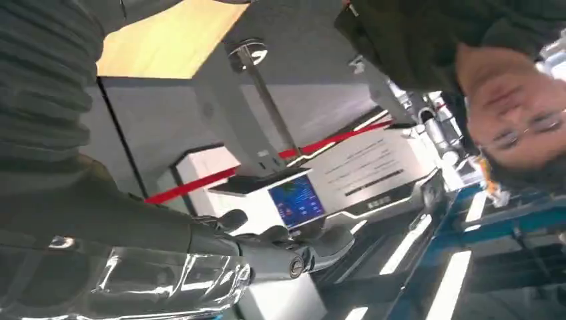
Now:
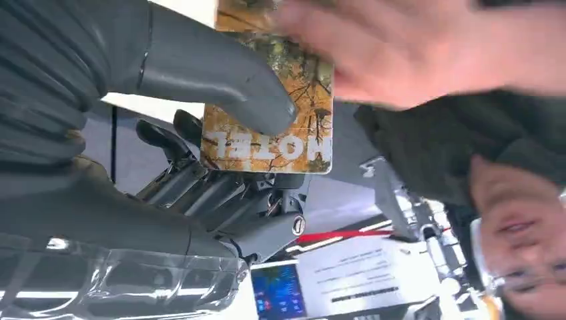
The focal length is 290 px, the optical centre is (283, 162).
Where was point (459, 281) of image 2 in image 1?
[457, 152]
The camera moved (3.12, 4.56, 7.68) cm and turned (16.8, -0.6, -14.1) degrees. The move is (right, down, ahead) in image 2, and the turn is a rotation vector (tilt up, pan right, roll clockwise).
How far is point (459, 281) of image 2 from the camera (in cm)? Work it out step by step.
Match in image 1: (457, 152)
Lens distortion: small
With the camera's turn undone = (457, 152) rotated by (-16.8, 0.6, 14.1) degrees = (457, 285)
Parallax in y = 285 - 281 = 4 px, too small to triangulate
Depth by eye ~ 144.1 cm
